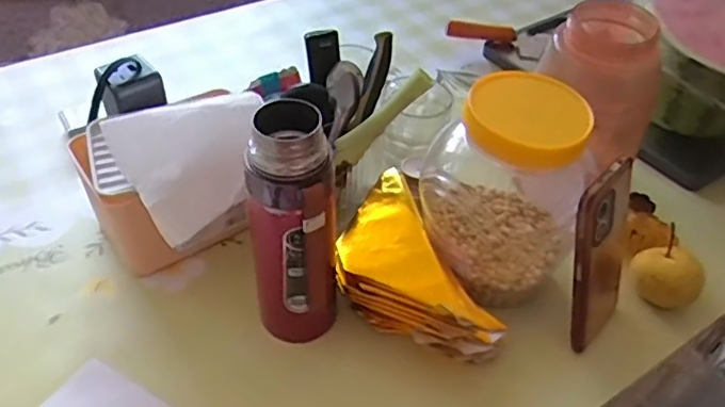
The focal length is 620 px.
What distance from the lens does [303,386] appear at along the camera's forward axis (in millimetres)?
509

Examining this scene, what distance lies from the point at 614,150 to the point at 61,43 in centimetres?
107.0

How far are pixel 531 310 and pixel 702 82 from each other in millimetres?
295

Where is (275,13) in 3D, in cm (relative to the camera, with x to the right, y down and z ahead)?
(-13.2, -29.0, 94.2)

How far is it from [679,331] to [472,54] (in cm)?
47.0

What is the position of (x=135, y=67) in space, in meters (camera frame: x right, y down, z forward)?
(-0.221, -0.133, 0.604)

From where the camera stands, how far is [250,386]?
0.508 meters

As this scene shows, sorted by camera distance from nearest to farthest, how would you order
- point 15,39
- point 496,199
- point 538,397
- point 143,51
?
point 538,397 < point 496,199 < point 143,51 < point 15,39

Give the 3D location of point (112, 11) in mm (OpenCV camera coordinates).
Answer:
(-515, -396, 1274)

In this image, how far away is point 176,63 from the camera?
2.982 ft

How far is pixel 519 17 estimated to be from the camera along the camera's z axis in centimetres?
97.3

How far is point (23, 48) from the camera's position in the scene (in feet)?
3.878

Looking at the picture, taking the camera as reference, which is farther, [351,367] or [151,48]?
[151,48]

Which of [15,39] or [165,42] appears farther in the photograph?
[15,39]

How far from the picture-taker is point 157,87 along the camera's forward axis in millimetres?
604

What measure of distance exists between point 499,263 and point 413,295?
9.8 centimetres

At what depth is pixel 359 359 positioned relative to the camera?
1.705 feet

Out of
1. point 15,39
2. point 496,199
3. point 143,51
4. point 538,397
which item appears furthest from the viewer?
point 15,39

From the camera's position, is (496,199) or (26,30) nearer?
(496,199)

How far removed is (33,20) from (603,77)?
107.3 centimetres

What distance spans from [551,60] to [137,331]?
0.449m

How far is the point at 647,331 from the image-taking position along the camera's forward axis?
55.3 centimetres

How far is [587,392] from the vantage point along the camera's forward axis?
0.511m
